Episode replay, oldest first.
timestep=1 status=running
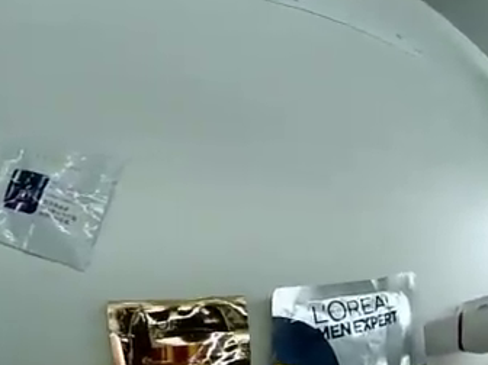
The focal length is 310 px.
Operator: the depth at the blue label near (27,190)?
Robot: 12.7 cm
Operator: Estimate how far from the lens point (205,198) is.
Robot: 15.7 cm
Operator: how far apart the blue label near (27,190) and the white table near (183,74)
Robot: 12.6 cm
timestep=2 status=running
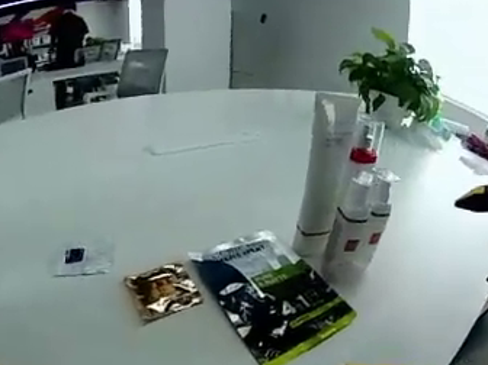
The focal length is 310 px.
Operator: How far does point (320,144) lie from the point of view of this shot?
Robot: 29.3 cm
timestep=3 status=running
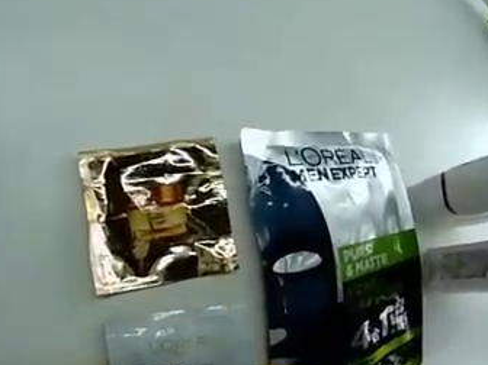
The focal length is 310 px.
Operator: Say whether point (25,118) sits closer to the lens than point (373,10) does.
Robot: Yes
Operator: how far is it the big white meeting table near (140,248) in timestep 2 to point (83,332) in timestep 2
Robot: 12.8 cm
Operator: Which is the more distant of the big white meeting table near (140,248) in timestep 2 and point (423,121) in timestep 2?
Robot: Point (423,121) in timestep 2
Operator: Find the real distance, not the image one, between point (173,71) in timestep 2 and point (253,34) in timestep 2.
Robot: 125.4 cm
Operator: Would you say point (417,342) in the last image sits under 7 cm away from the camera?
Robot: No
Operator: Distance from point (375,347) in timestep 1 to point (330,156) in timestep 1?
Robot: 12.2 cm
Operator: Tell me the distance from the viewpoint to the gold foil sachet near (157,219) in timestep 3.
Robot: 12.6 cm
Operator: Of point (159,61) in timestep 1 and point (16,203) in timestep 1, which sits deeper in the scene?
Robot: Point (159,61) in timestep 1
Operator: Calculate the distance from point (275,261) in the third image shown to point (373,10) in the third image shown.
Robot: 27.8 cm
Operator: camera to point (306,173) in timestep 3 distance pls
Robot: 15.7 cm
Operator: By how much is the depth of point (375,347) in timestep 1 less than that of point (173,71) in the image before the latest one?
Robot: 266.3 cm
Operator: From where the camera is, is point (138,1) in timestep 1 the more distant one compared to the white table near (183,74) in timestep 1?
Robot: Yes
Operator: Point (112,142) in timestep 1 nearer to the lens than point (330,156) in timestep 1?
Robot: Yes
